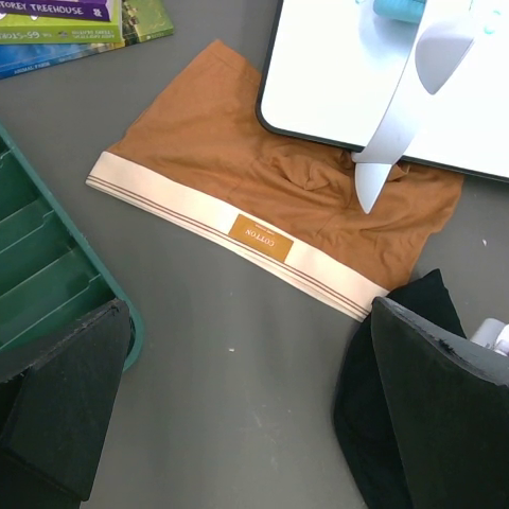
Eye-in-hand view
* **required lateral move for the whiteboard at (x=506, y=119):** right
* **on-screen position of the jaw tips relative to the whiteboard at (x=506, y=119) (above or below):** below
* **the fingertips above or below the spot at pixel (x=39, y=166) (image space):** below
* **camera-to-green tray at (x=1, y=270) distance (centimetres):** 31.8
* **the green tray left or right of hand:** left
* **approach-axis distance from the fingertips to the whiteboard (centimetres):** 27.1
